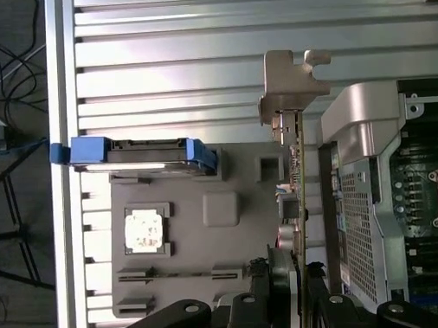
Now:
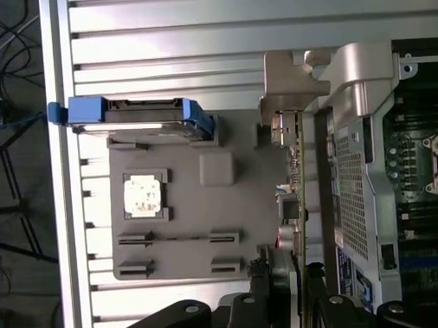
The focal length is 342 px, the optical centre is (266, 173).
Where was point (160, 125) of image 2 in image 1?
[163, 164]
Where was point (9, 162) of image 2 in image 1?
[10, 187]
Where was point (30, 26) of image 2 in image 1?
[37, 54]
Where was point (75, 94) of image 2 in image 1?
[79, 129]
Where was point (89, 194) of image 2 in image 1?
[90, 228]
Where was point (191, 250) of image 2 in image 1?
[193, 286]
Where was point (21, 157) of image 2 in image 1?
[23, 182]
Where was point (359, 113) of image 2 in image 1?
[366, 153]
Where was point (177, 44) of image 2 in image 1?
[181, 78]
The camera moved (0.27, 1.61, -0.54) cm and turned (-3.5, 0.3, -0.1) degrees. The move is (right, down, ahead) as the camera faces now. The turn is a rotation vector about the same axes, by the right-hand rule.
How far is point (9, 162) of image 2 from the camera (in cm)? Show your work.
In image 1: (10, 187)
Lens distortion: too large to triangulate
Depth by eye: about 122.6 cm
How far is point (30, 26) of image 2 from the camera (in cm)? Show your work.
In image 1: (37, 54)
Lens distortion: small
Corrected for the turn = (37, 54) rotated by (3.5, -0.3, 0.1) degrees = (29, 29)
Shift in y = 29 - 26 = 3 px, too small to triangulate
Depth by eye: about 125.1 cm
